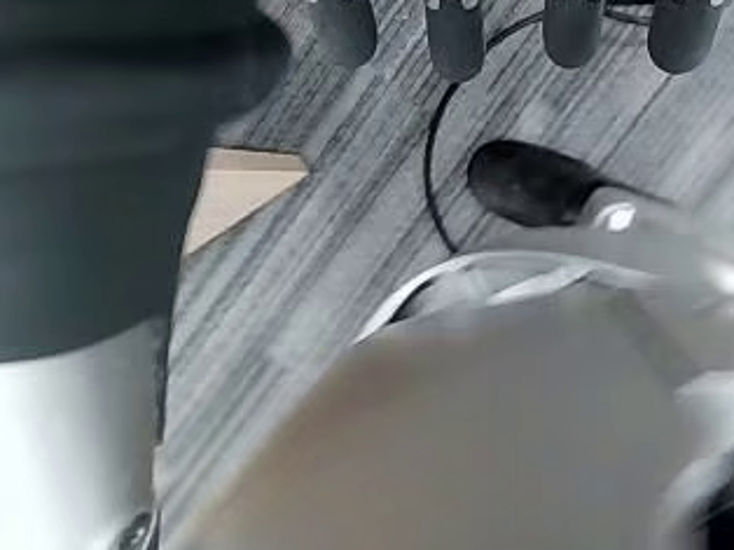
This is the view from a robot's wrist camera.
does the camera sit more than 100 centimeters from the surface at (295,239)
nope
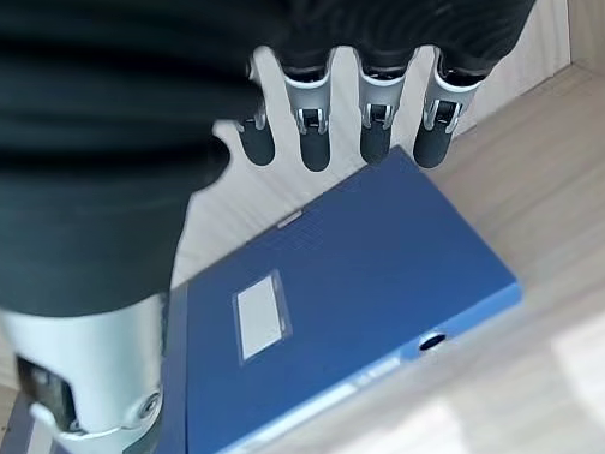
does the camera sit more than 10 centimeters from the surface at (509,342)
yep
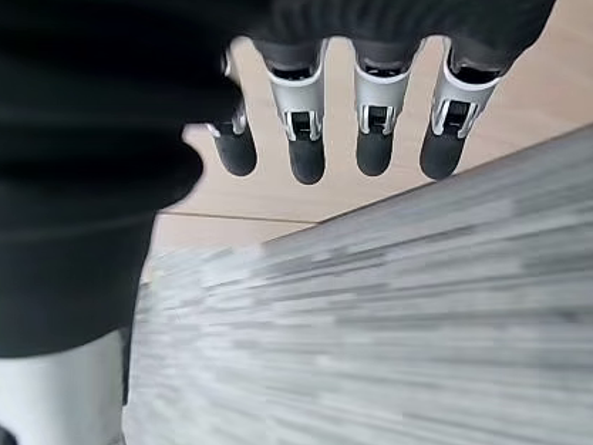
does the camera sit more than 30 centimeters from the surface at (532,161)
yep
